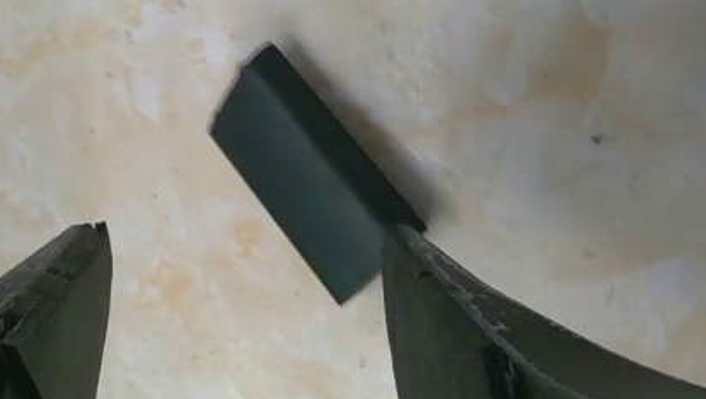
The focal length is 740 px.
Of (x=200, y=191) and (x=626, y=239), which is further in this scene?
(x=200, y=191)

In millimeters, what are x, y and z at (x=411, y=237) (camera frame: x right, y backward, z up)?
(10, -135, -7)

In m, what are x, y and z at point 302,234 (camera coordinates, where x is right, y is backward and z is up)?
(-0.014, -0.195, -0.009)

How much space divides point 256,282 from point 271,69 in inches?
2.89

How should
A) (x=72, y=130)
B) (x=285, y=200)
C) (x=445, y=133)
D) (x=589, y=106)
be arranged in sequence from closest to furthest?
(x=589, y=106), (x=445, y=133), (x=285, y=200), (x=72, y=130)

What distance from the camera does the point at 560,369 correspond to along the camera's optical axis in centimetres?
8.4

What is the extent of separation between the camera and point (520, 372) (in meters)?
0.081

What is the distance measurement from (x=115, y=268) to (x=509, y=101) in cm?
17.3

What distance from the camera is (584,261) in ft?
0.541

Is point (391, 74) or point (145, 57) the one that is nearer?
point (391, 74)

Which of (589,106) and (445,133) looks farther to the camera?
(445,133)

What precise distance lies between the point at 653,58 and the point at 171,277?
17.2 centimetres

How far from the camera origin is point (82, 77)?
0.247 metres

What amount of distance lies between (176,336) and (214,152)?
0.265ft

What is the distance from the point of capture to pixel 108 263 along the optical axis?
14.2cm

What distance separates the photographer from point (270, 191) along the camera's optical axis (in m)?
0.197

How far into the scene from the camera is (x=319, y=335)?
0.723 feet

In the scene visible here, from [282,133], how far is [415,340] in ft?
0.265

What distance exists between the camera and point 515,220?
17.1cm

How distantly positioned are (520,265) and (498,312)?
0.245 feet

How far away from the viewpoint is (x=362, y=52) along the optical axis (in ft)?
0.584

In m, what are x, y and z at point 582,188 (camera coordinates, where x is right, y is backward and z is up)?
(0.047, -0.159, 0.003)

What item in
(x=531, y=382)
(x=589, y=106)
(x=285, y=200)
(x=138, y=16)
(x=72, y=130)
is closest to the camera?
(x=531, y=382)
